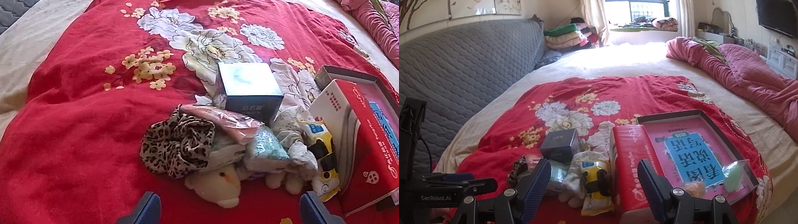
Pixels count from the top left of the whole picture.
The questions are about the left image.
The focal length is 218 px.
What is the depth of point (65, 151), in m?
0.199
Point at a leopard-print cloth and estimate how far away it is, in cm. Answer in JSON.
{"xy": [177, 145], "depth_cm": 21.0}
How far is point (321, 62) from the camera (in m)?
0.469
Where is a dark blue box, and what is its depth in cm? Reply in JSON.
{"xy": [250, 92], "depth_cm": 25.7}
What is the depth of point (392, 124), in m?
0.419
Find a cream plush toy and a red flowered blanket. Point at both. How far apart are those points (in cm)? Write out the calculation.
Cream plush toy: at (214, 185), depth ~ 21.9 cm
Red flowered blanket: at (67, 115), depth ~ 22.1 cm
Offset across the image ~ 20.8 cm
Depth offset = 22.1 - 21.9 = 0.2 cm
Distance = sqrt(offset across the image**2 + depth offset**2) = sqrt(20.8**2 + 0.2**2) = 20.8 cm
